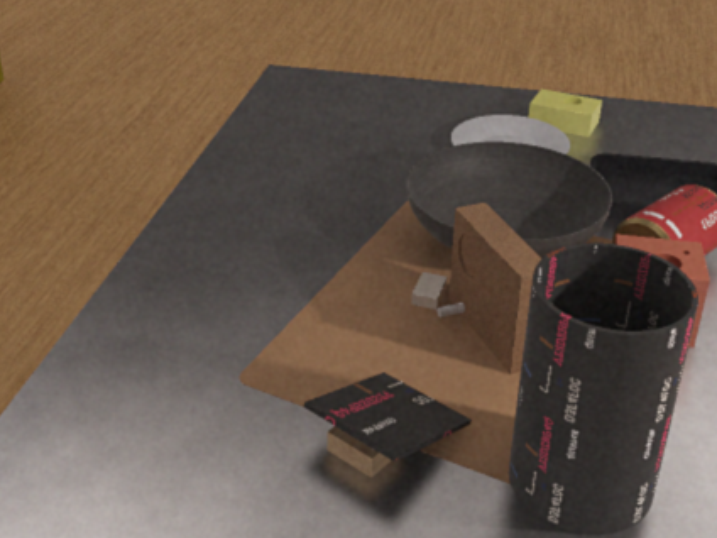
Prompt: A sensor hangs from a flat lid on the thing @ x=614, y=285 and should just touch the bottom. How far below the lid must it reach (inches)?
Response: 7.2

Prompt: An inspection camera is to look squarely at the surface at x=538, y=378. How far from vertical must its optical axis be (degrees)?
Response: 90

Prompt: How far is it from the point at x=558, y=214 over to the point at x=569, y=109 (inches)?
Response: 9.9

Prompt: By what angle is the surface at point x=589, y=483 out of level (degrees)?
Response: 90

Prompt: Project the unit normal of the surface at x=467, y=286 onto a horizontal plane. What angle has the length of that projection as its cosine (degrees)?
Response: 1

